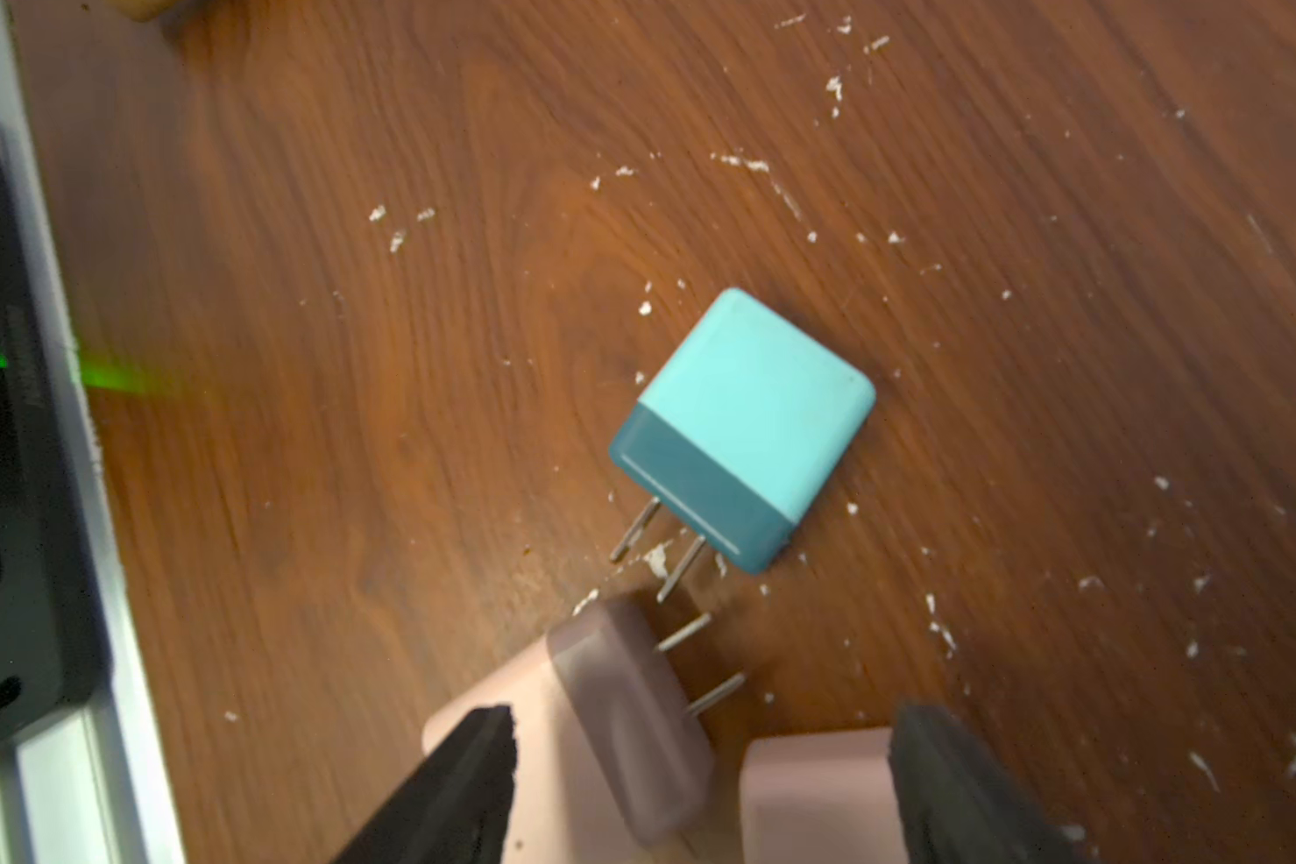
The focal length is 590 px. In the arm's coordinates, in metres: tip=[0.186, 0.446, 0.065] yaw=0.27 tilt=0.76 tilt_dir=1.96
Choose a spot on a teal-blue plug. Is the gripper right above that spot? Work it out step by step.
Teal-blue plug: at (748, 416)
Going straight down, the gripper lands at: (713, 705)
Offset right in the image ≈ 0.009 m
Offset up in the image ≈ 0.055 m
Image right, in the arm's axes = (cos(yaw), sin(yaw)) = (cos(0.27), sin(0.27)) = (0.964, 0.267)
Image up, in the arm's axes = (-sin(yaw), cos(yaw)) = (-0.267, 0.964)
Move = offset right × image right + offset up × image up = 0.009 × (0.964, 0.267) + 0.055 × (-0.267, 0.964) = (-0.006, 0.055) m
Goal = tip + move = (0.186, 0.446) + (-0.006, 0.055) = (0.180, 0.501) m
Distance to move = √((-0.006)² + 0.055²) = 0.055 m
Lined up (within 0.02 m)? 0.055 ≥ 0.02, so no
